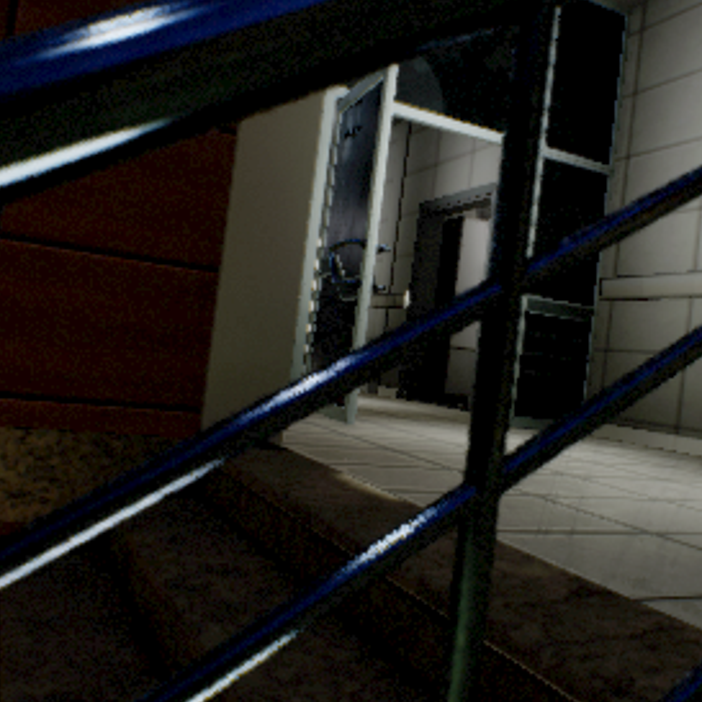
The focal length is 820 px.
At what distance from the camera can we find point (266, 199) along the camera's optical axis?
3072 mm

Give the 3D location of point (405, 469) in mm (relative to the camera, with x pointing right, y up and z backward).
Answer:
(196, -390, -2723)

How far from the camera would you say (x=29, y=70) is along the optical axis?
0.36m

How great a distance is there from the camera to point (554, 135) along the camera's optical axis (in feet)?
19.3

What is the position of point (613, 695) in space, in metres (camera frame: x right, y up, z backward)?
(0.29, -0.38, -0.88)

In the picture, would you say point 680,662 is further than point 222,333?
No

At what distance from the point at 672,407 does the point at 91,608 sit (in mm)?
4136

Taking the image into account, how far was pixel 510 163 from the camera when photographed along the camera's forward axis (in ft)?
1.55

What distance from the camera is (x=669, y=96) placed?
18.3ft

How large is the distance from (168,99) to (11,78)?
0.20 feet

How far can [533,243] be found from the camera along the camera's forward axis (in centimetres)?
586

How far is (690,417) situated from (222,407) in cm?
334

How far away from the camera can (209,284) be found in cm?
304

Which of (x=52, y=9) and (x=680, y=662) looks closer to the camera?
(x=680, y=662)

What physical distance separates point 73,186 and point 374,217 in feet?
5.98

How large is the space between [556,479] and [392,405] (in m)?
4.51

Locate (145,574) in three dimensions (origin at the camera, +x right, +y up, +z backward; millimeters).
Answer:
(-489, -554, -2145)

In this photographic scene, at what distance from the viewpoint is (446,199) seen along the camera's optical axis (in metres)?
8.59

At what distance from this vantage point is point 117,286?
293 cm

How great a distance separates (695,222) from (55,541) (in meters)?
5.48
